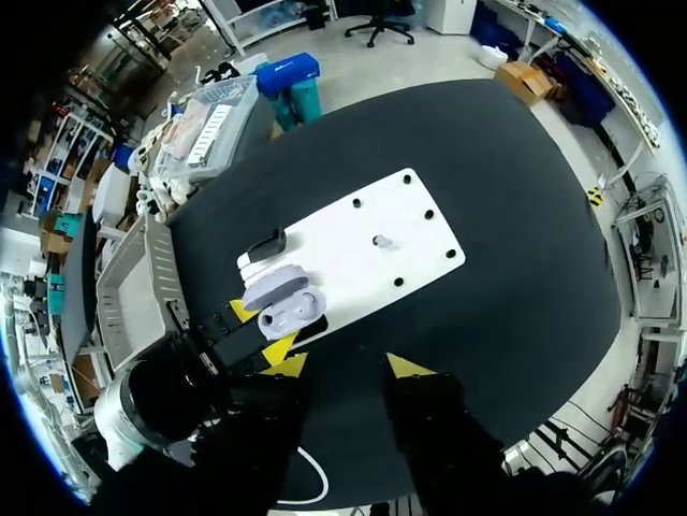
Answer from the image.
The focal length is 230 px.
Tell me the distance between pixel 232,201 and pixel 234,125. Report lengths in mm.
Roughly 314 mm
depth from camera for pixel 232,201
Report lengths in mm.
Roughly 347 mm
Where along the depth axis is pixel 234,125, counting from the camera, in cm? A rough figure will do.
Roughly 46 cm
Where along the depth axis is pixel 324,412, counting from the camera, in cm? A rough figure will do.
Roughly 29 cm
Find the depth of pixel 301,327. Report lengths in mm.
Roughly 146 mm
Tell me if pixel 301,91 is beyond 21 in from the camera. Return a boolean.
True
